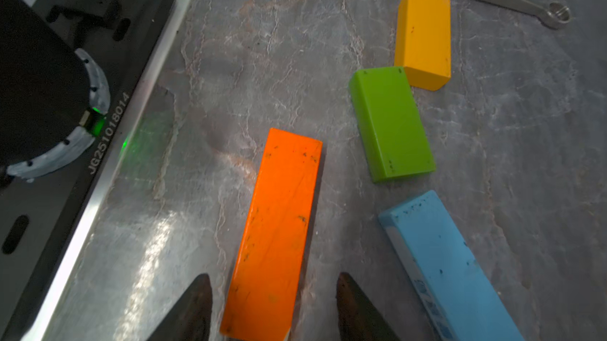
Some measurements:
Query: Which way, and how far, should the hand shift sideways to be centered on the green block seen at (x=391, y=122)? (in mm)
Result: Right by 63 mm.
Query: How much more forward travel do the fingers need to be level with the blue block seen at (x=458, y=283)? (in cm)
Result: 1.4 cm.
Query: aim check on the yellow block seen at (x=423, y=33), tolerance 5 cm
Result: No.
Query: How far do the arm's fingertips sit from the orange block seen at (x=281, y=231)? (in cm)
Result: 2.5 cm.
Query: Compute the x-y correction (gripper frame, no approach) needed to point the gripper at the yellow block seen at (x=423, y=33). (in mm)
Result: Right by 92 mm; up by 84 mm.
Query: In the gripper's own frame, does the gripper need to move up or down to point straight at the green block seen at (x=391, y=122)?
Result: Up.
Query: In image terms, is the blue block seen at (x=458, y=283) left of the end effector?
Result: No.
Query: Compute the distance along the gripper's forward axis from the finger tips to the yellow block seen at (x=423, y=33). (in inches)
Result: 4.1 in.
